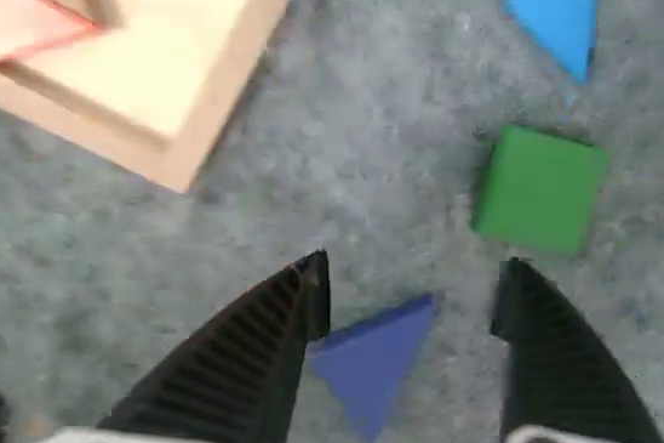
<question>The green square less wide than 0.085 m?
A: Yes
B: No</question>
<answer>A</answer>
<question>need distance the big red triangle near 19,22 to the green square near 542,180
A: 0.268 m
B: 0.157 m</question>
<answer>B</answer>
